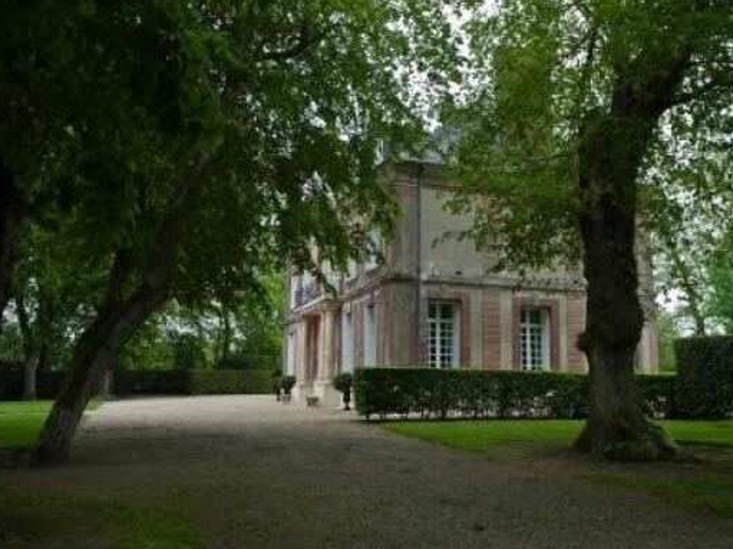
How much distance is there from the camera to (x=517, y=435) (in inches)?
597

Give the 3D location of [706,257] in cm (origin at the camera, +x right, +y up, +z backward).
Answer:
(706, 36, -1633)

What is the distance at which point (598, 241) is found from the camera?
12299 millimetres

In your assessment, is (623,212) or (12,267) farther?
(623,212)

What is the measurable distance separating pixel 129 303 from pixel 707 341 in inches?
633

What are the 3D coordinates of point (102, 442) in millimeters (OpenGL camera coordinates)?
(-4770, -3037, -14610)

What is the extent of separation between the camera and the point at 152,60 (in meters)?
4.27

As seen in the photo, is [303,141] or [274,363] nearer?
[303,141]

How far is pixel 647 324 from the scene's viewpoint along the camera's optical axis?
27430 millimetres

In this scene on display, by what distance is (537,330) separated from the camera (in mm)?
26657

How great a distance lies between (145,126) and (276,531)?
3263mm

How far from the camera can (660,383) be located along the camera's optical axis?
21.8m

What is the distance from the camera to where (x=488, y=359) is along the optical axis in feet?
82.7

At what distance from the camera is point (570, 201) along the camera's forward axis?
11.8 m

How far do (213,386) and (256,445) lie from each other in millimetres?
34828

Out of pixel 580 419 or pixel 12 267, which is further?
pixel 580 419

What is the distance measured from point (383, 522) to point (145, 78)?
165 inches

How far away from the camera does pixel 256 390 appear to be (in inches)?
1933

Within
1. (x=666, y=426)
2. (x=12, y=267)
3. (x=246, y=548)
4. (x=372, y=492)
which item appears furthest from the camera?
(x=666, y=426)

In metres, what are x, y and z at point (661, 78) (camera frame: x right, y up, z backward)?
(4.30, 2.86, -11.46)

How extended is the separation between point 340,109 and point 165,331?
138 feet

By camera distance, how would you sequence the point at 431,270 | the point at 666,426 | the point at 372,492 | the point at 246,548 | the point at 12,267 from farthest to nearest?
1. the point at 431,270
2. the point at 666,426
3. the point at 372,492
4. the point at 12,267
5. the point at 246,548

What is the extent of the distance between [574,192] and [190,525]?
7949mm
